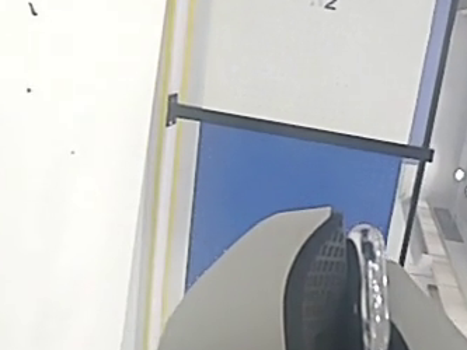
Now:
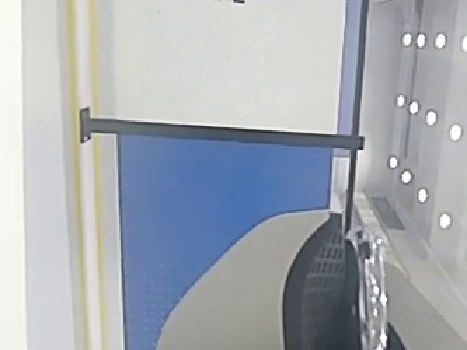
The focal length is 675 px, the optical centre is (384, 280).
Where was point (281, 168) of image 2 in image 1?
[351, 171]
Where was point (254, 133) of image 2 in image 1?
[329, 135]
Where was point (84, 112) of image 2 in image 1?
[173, 98]
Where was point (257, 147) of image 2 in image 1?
[330, 148]
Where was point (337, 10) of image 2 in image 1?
[423, 24]
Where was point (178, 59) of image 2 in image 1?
[266, 56]
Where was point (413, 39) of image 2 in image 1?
out of view
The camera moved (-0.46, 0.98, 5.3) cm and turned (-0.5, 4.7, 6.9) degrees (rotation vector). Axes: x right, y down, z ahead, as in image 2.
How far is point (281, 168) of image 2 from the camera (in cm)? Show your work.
Match in image 1: (351, 171)
Lens distortion: small
Corrected for the turn = (351, 171) rotated by (0.5, -4.7, -6.9) degrees = (282, 172)
Shift in y = 172 - 168 = 4 px, too small to triangulate
Depth ≈ 306.4 cm
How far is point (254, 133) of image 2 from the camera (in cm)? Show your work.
Match in image 1: (329, 135)
Lens distortion: small
Corrected for the turn = (329, 135) rotated by (0.5, -4.7, -6.9) degrees = (255, 138)
Shift in y = 138 - 133 = 5 px, too small to triangulate
Depth ≈ 296.2 cm
